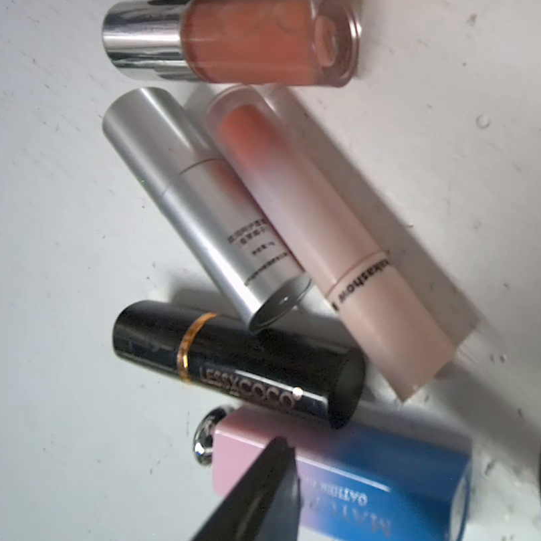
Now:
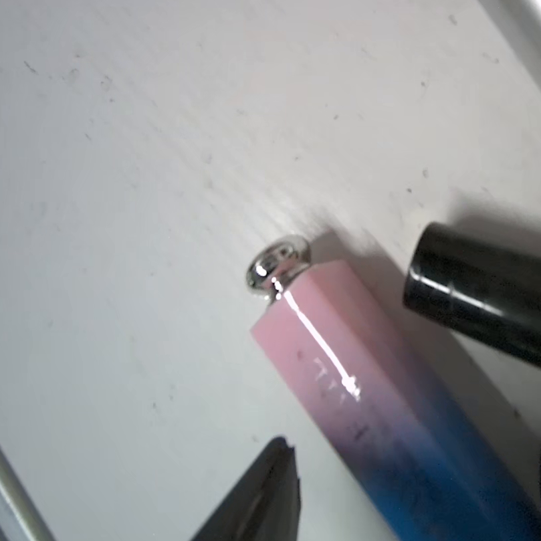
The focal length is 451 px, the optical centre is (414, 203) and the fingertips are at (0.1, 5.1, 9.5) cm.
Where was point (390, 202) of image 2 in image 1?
[139, 287]
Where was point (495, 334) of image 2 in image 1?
[157, 365]
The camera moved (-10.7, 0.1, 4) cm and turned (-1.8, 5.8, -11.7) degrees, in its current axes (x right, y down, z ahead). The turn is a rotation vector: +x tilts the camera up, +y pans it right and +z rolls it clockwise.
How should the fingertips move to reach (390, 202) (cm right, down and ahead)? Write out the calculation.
Same point in image 1: (139, 287)
Lens distortion: small
Without the rotation = (139, 287) rotated by (1.8, -5.8, 11.7) degrees = (62, 212)
Shift in x = 62 - 390 = -328 px
Pixels from centre = 62 - 414 = -352 px
Depth = (focal length * move right - pixels from centre * move ahead) / shift = (451 * (-10.7) - (-352) * 4) / (-328) = (-4825.7 - (-1408)) / (-328) = -3417.7 / (-328) = 10.4 cm
Right of the camera = (x - centre x) * depth / focal length = (390 - 414) * 10.4 / 451 = -0.6 cm
Down from the camera = (y - centre y) * depth / focal length = (202 - 203) * 10.4 / 451 = 0.0 cm
Offset = (right, down, depth) - fingertips = (-0.6, 0.0, 10.4) - (0.1, 5.1, 9.5) = (-0.7, -5.1, 0.9) cm
Between the fingers? no
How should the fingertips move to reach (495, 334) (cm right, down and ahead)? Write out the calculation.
Same point in image 1: (157, 365)
Lens distortion: small
Without the rotation = (157, 365) rotated by (1.8, -5.8, 11.7) degrees = (67, 297)
Shift in x = 67 - 495 = -428 px
Pixels from centre = 67 - 414 = -347 px
Depth = (focal length * move right - pixels from centre * move ahead) / shift = (451 * (-10.7) - (-347) * 4) / (-428) = (-4825.7 - (-1388)) / (-428) = -3437.7 / (-428) = 8.0 cm
Right of the camera = (x - centre x) * depth / focal length = (495 - 414) * 8.0 / 451 = 1.4 cm
Down from the camera = (y - centre y) * depth / focal length = (334 - 203) * 8.0 / 451 = 2.3 cm
Offset = (right, down, depth) - fingertips = (1.4, 2.3, 8.0) - (0.1, 5.1, 9.5) = (1.3, -2.8, -1.5) cm
Between the fingers? no
